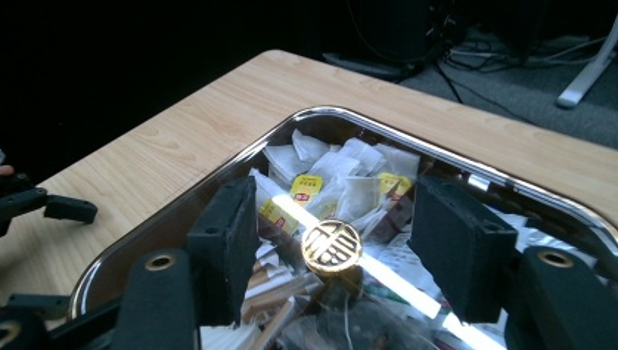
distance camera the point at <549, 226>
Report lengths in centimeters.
The point at <549, 226> sits about 20.8 centimeters away.
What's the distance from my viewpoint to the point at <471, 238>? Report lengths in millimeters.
72 millimeters from the camera.
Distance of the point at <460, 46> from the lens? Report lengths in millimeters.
I'd estimate 1755 millimeters.
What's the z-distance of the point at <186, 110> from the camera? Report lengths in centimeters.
Maybe 43.7 centimeters.
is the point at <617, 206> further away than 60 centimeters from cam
No
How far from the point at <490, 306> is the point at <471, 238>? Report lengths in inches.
Around 0.7 inches.
